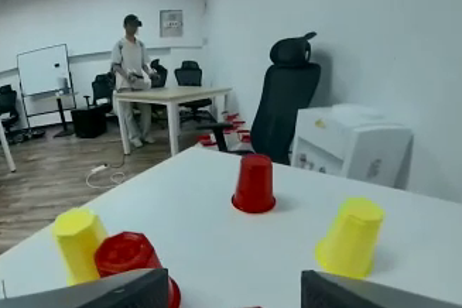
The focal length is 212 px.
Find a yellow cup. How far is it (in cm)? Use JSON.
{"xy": [78, 239], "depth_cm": 16.3}
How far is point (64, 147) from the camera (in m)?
2.789
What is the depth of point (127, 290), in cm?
6.5
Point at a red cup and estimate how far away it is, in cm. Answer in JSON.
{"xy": [253, 184], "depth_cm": 31.4}
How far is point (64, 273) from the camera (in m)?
0.203
